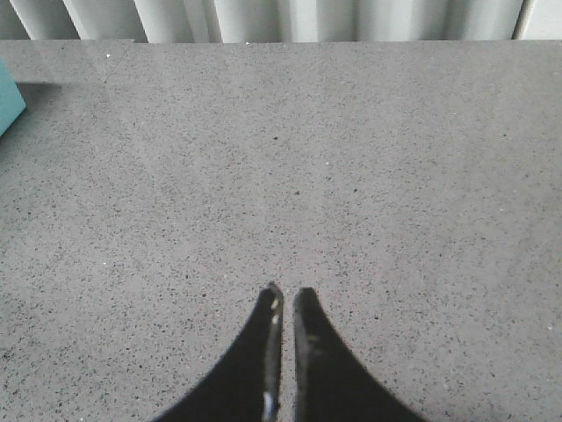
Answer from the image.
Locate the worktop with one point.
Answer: 394,176
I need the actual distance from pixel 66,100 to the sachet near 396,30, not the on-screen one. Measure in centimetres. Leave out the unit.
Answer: Not in view
